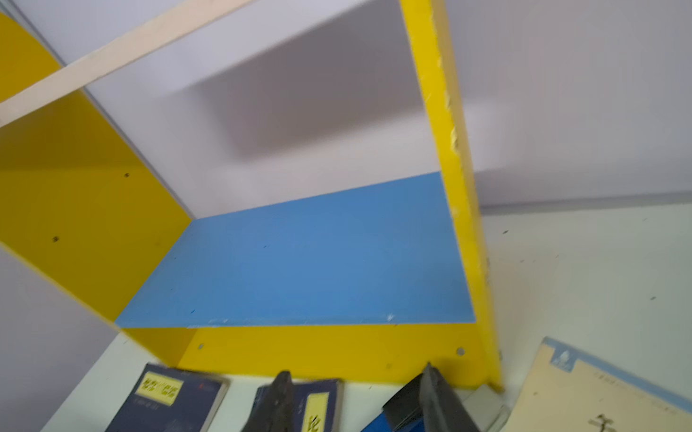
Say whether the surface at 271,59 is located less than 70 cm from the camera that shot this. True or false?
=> true
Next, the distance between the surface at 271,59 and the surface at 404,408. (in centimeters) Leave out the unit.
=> 50.4
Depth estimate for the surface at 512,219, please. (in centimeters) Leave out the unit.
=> 47.0
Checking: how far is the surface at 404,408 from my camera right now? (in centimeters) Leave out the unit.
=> 31.4
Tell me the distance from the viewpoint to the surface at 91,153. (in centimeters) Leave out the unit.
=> 46.6
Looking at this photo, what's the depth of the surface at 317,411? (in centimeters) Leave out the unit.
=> 39.0
